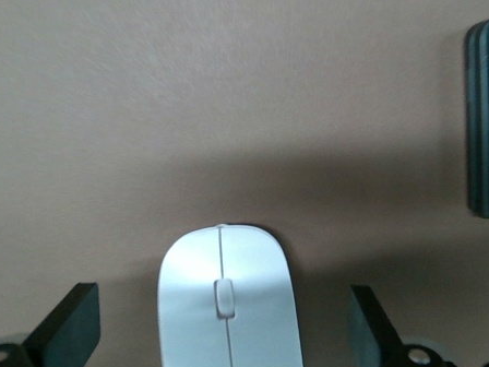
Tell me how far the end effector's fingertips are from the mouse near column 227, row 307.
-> 17 millimetres
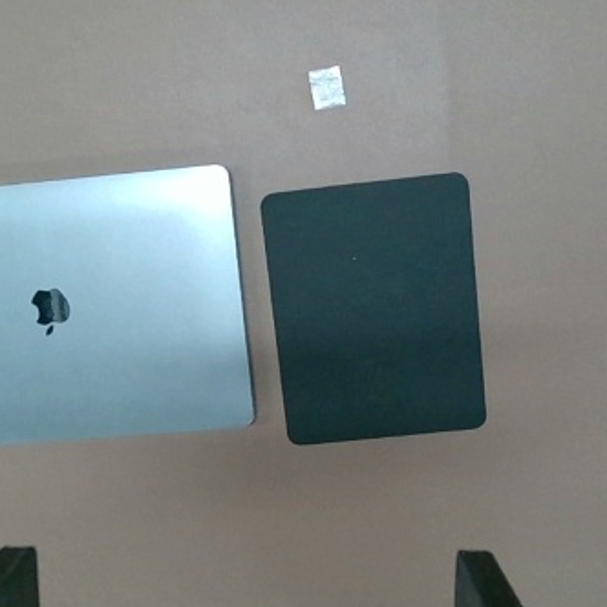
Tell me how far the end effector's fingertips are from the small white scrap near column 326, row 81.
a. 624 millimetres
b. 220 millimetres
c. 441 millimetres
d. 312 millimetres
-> c
